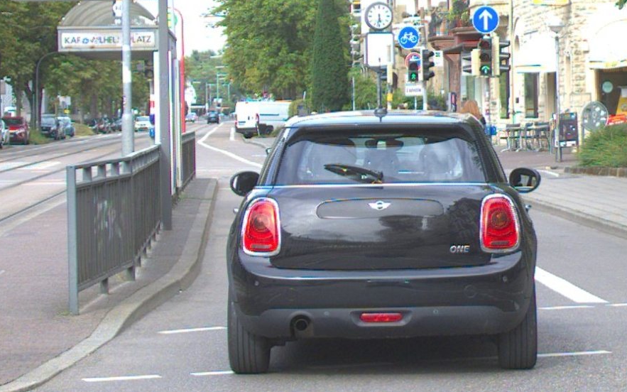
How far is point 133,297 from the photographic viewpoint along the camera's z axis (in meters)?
17.9

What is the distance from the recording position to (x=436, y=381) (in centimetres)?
1303

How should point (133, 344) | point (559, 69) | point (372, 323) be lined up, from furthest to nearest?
point (559, 69)
point (133, 344)
point (372, 323)

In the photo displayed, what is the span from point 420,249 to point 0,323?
491 cm

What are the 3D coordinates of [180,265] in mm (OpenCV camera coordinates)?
(-1157, 596, 21282)

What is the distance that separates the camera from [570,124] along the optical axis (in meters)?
67.3

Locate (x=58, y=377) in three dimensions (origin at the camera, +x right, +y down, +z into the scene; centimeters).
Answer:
(-140, 99, 1350)

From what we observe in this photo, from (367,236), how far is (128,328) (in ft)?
13.5

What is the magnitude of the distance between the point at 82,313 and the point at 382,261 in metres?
4.62

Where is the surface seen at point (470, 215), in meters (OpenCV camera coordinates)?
(0.81, 0.10, 12.58)

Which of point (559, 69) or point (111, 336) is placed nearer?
point (111, 336)

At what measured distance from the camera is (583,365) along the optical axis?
45.2ft

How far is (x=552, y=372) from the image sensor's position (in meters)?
12.8

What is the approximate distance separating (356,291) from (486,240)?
0.72 meters

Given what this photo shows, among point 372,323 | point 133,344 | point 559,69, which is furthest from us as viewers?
point 559,69

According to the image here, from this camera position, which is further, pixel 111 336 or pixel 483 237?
pixel 111 336

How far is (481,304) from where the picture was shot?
490 inches

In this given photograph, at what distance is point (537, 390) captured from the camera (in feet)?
41.3

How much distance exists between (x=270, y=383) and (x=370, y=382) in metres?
0.54

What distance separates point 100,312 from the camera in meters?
16.8

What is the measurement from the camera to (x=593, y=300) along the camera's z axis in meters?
19.2

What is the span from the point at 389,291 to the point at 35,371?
242cm
